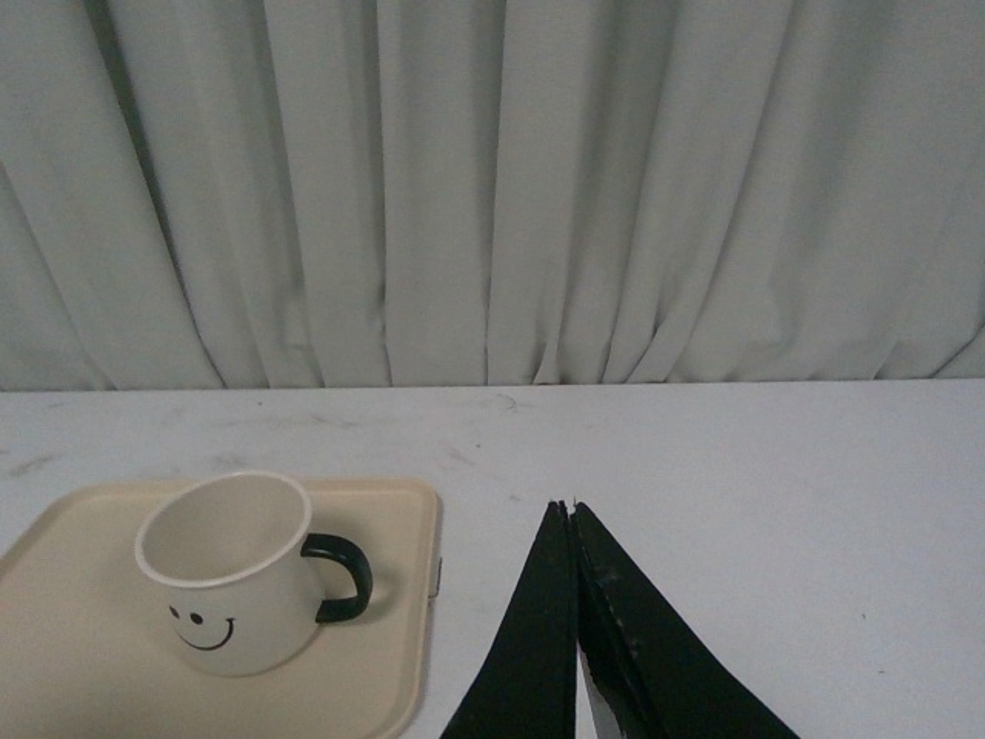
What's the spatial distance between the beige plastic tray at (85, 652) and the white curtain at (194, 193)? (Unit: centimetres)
35.9
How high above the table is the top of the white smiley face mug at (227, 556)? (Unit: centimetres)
9.3
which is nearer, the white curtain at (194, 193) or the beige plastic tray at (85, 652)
beige plastic tray
